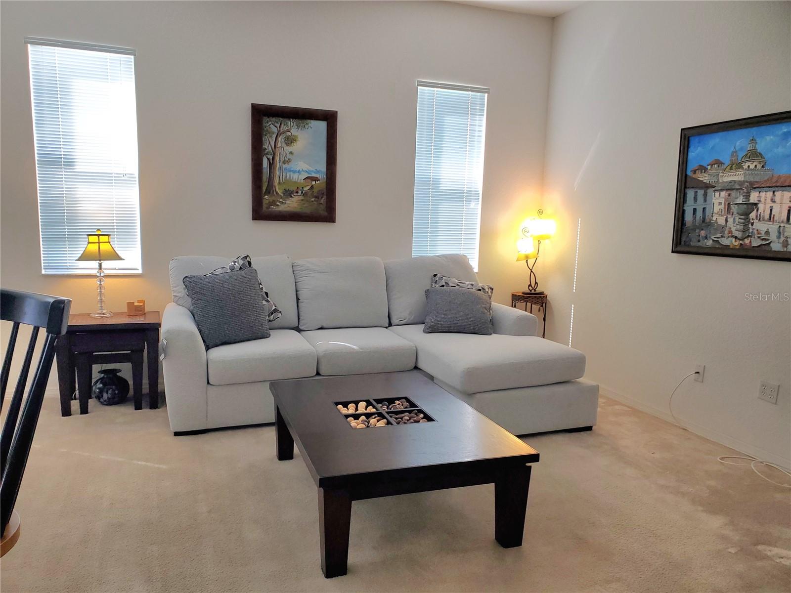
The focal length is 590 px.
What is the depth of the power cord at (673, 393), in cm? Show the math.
Endpoints: (694, 370), (677, 425)
True span ≈ 36.7 cm
Span in pixels = √((694 − 677)² + (425 − 370)²) = 58 px
Distance = focal length × true span / span in pixels = 590 × 36.7 / 58 = 373.3 cm
